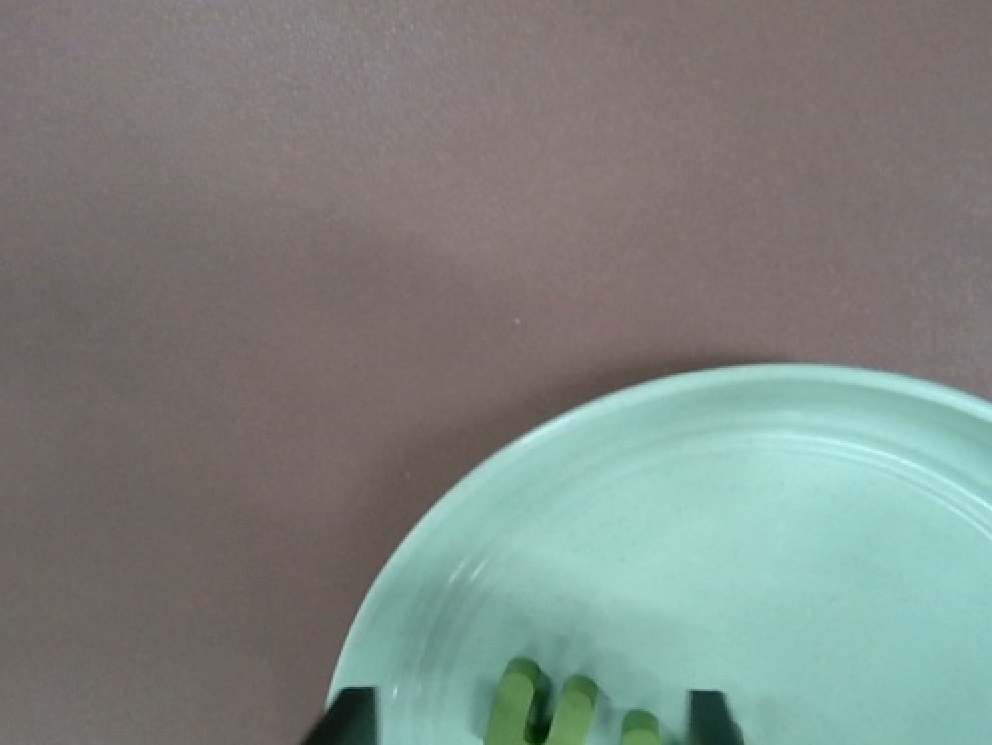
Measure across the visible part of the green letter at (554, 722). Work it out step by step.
Actual size ≈ 2.3 cm
Opposite edges: (493, 704), (587, 732)
Apparent size = sqrt((587 - 493)^2 + (732 - 704)^2) = 98 px
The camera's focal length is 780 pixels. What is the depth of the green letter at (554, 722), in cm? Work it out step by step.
Distance from the camera = focal length * actual size / apparent size = 780 * 2.3 / 98 = 18.3 cm
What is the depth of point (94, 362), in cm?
18.9
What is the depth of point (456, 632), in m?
0.182
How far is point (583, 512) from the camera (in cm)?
17.6
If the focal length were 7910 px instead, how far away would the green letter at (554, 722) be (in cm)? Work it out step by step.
Distance from the camera = focal length * actual size / apparent size = 7910 * 2.3 / 98 = 185.6 cm
